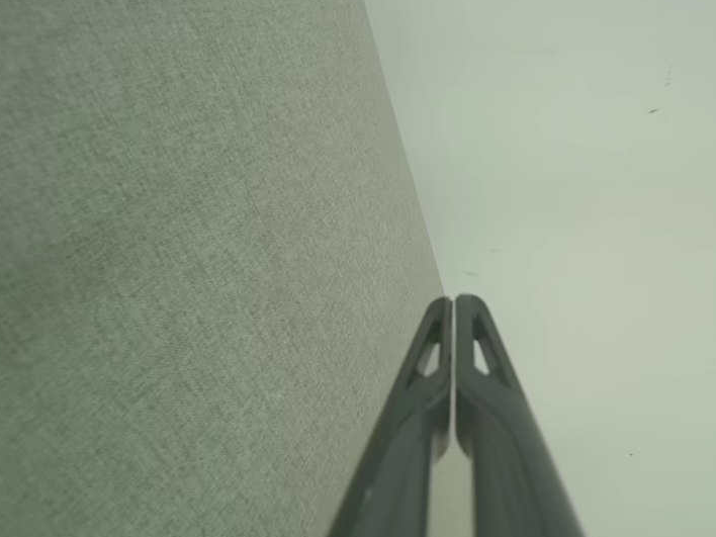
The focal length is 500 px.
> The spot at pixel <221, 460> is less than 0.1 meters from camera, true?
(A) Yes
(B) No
B
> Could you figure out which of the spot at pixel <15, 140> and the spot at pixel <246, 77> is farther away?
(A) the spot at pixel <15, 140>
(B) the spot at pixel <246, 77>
B
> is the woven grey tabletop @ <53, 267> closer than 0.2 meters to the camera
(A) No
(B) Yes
B
